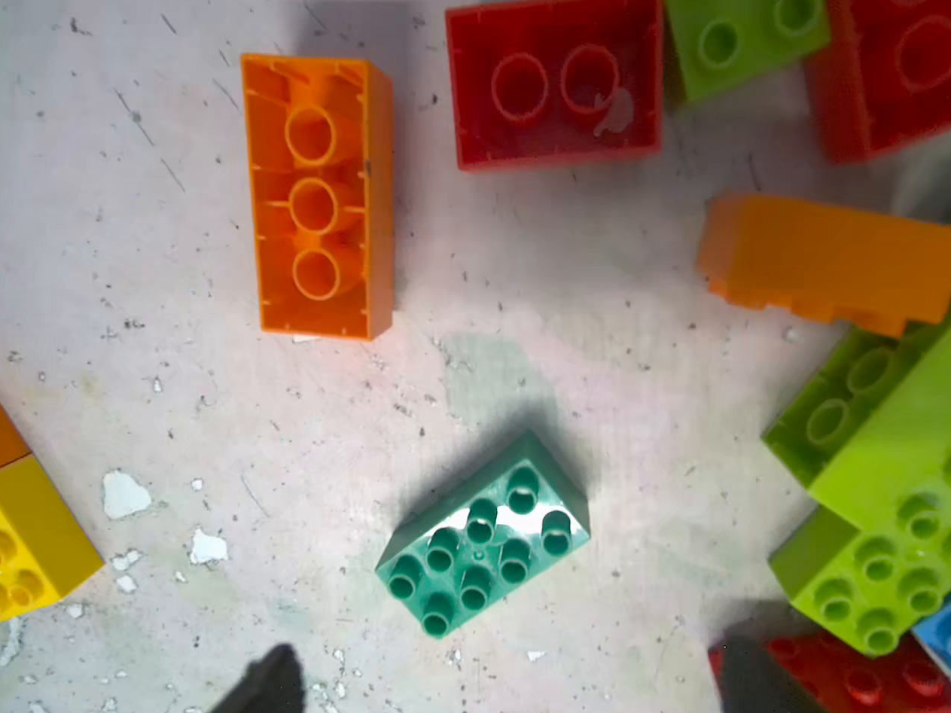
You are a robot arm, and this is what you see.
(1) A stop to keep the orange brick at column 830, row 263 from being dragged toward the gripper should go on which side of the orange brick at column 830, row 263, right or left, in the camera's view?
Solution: left
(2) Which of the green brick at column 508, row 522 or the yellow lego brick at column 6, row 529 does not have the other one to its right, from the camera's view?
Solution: the green brick
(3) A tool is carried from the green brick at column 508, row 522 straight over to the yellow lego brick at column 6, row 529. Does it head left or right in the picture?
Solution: left
